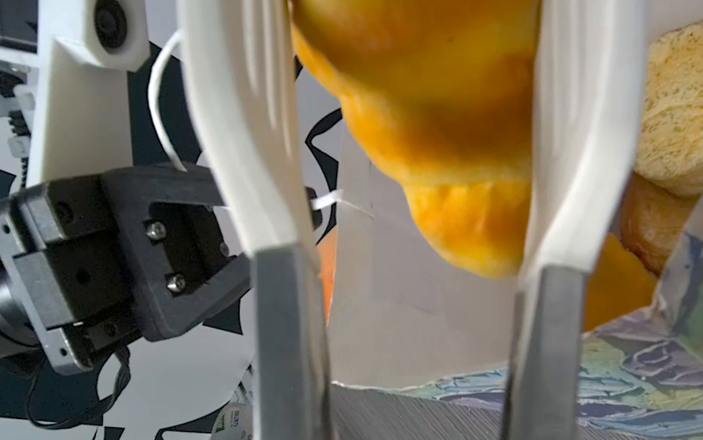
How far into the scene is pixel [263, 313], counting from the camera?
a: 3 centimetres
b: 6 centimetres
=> b
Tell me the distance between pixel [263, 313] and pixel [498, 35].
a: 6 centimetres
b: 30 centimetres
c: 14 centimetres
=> a
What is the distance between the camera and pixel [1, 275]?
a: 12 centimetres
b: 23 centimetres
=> b
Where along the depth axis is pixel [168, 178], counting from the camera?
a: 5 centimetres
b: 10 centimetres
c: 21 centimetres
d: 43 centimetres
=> c
